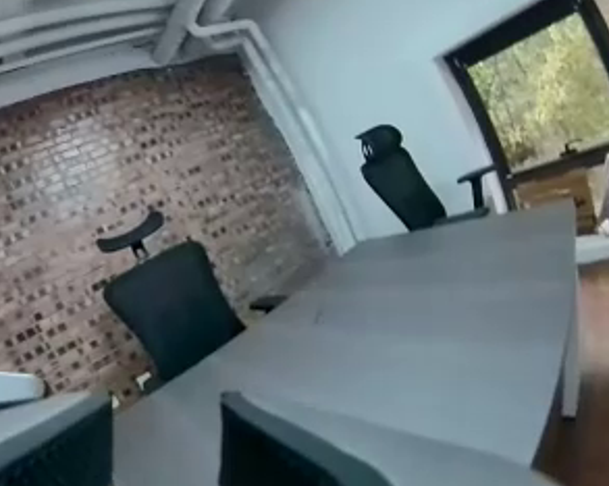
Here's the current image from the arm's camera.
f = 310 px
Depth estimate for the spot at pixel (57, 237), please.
Approximately 1.34 m

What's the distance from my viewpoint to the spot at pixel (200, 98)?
Approximately 2.15 m

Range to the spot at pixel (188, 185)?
Approximately 1.96 m

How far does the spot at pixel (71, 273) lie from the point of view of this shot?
Approximately 1.38 m

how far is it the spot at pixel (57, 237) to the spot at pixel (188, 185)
Approximately 0.92 m

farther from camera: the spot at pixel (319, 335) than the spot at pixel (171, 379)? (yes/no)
No

